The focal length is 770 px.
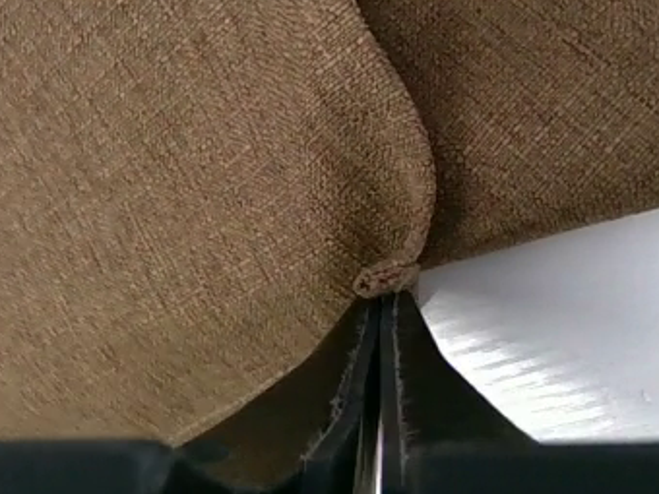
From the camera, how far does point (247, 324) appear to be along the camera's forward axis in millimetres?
158

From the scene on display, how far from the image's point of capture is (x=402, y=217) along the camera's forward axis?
5.42 inches

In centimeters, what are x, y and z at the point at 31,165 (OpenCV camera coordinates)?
(-6.2, -1.7, 16.7)

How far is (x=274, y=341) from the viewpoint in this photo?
15.8 cm

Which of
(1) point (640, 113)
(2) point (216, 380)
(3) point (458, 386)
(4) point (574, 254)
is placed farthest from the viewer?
(2) point (216, 380)

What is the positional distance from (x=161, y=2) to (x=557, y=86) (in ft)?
0.244

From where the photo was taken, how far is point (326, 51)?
0.439ft

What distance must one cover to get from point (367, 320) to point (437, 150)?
0.032 meters

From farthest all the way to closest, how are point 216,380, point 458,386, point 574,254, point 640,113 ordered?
point 216,380 > point 574,254 > point 640,113 > point 458,386

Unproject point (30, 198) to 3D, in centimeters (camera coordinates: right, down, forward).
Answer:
(-6.3, -1.1, 17.0)

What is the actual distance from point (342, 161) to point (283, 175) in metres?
0.012

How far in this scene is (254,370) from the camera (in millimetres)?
163

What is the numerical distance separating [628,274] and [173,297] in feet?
0.298

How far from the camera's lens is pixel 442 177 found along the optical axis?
13.3cm

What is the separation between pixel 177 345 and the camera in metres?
0.166

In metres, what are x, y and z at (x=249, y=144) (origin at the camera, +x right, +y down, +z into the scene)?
(-0.015, -0.020, 0.147)

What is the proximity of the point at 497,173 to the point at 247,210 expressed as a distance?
49 millimetres

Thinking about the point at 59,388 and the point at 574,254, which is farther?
the point at 59,388

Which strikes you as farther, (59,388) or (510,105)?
(59,388)

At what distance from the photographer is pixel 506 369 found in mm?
155

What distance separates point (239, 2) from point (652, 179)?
0.259 feet

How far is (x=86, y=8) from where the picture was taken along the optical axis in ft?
0.490

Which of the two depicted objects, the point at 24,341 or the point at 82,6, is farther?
the point at 24,341
